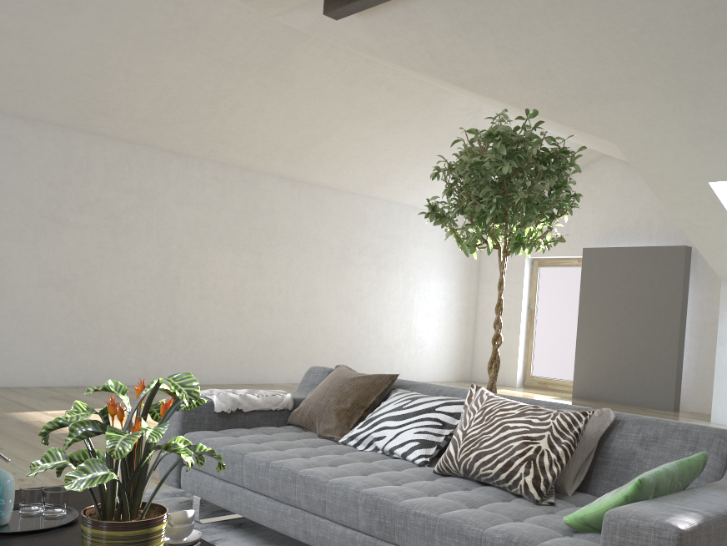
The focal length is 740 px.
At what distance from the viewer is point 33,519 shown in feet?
7.03

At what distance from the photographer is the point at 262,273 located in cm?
993

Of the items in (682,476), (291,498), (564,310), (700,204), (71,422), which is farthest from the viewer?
(564,310)

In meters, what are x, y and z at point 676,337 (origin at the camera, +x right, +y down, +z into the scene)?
(4.22, 0.86, 9.64)

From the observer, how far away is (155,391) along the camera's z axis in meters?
1.79

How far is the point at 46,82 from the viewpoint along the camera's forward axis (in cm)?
760

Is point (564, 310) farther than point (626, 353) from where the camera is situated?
Yes

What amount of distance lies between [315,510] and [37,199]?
21.7 feet

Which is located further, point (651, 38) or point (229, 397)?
point (651, 38)

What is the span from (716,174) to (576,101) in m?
1.53

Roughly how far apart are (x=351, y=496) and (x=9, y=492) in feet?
3.28

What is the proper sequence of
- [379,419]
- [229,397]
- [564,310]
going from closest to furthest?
[379,419], [229,397], [564,310]

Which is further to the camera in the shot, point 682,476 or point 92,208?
point 92,208

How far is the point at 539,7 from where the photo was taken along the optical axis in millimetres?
5718

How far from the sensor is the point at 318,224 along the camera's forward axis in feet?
34.6

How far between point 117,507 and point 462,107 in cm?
814

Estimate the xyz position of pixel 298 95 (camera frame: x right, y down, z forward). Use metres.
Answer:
(-0.70, -1.94, 8.45)

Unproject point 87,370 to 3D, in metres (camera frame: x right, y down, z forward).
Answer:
(-3.05, 1.09, 8.44)

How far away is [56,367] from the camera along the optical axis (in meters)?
8.22

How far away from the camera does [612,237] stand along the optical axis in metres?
10.9

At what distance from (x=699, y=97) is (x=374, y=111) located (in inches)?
159

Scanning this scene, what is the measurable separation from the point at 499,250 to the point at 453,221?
29cm

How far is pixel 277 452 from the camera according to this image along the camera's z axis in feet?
9.61
